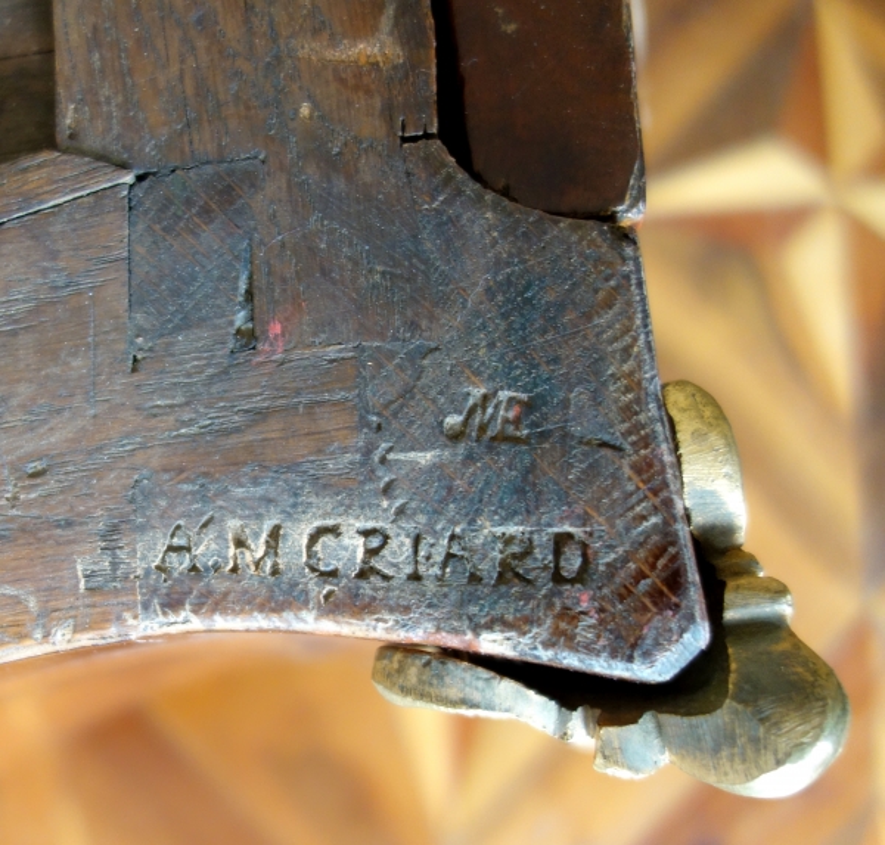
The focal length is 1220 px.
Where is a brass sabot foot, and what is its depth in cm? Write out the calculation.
Position in the image: (705, 705)
Opposite edges: (387, 696), (794, 634)
Size in the image = √((794 − 387)² + (696 − 634)²) = 412 px
Actual size ≈ 3.5 cm
Depth = focal length × actual size / size in the image = 1220 × 3.5 / 412 = 10.4 cm
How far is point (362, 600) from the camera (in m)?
0.108
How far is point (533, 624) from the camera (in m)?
0.105
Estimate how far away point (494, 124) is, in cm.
11.1
